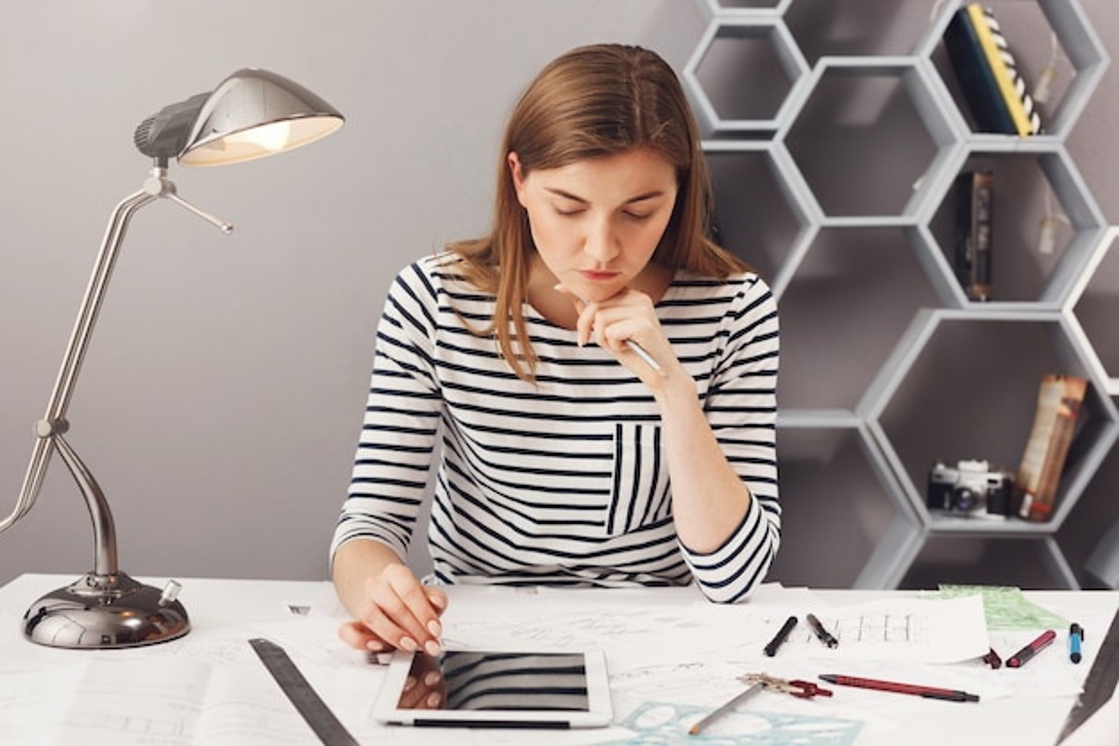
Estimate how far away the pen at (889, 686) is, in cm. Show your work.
Edges: (818, 676), (979, 699)
True size across the line of sight ≈ 13.8 cm
Size in the image = sqrt((979 - 818)^2 + (699 - 676)^2) = 163 px
Focal length ≈ 1220 px
Distance from the camera = focal length * true size / size in the image = 1220 * 13.8 / 163 = 103.3 cm
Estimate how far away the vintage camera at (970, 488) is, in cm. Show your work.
Edges: (927, 488), (1013, 488)
True size across the line of sight ≈ 17.3 cm
Size in the image = 1013 - 927 = 86 px
Distance from the camera = focal length * true size / size in the image = 1220 * 17.3 / 86 = 245.4 cm
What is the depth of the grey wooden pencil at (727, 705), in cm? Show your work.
Edges: (688, 734), (764, 683)
True size across the line of sight ≈ 7.3 cm
Size in the image = sqrt((764 - 688)^2 + (734 - 683)^2) = 92 px
Distance from the camera = focal length * true size / size in the image = 1220 * 7.3 / 92 = 96.8 cm
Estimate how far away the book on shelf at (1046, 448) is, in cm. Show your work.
Edges: (1066, 375), (1028, 521)
True size across the line of sight ≈ 29.7 cm
Size in the image = sqrt((1066 - 1028)^2 + (521 - 375)^2) = 151 px
Distance from the camera = focal length * true size / size in the image = 1220 * 29.7 / 151 = 240.0 cm
